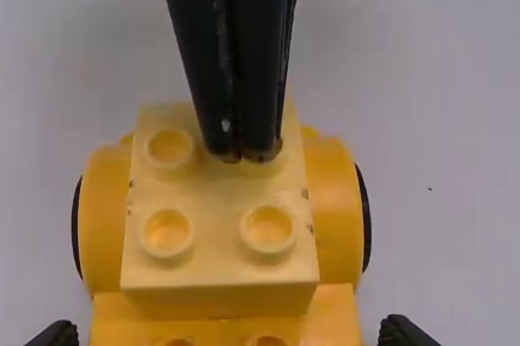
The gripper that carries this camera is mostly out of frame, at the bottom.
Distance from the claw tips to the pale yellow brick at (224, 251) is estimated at 0.029 m.
